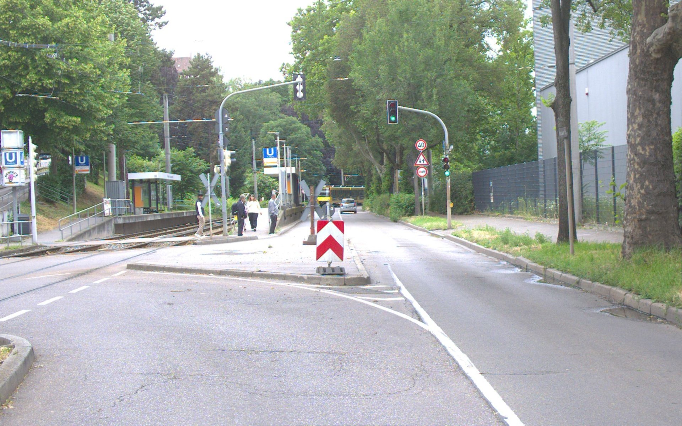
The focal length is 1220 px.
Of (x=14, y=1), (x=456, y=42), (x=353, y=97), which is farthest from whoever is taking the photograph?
(x=353, y=97)

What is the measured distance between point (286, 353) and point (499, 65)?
63961 millimetres

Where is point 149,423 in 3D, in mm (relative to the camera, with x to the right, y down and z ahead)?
(-1272, 1435, 8177)

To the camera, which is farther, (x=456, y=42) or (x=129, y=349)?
(x=456, y=42)

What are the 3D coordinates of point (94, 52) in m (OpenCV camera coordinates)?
(-11.76, -7.51, 58.61)

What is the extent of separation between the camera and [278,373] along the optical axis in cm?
1044

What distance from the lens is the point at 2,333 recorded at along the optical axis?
44.1ft

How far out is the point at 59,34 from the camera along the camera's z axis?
58390 millimetres

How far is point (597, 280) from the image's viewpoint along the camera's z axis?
20281 mm

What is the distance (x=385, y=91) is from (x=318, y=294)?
48186mm

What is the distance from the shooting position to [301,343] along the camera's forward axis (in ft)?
41.5

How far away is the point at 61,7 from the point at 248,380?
169 feet

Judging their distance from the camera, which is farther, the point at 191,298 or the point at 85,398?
the point at 191,298

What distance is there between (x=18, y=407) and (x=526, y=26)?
66557 mm

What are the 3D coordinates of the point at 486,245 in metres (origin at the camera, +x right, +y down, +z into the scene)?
(4.31, 1.09, 35.65)

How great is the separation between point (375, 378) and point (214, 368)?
1492 mm

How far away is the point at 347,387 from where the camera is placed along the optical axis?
9743 millimetres

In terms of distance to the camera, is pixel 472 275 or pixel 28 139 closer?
pixel 472 275

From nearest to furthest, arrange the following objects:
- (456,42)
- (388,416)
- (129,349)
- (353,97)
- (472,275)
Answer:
1. (388,416)
2. (129,349)
3. (472,275)
4. (456,42)
5. (353,97)

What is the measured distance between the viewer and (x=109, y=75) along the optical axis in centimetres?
6038

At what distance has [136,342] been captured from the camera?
41.9 ft

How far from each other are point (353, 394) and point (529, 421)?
1.63 m

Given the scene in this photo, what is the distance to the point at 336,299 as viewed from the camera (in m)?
18.3
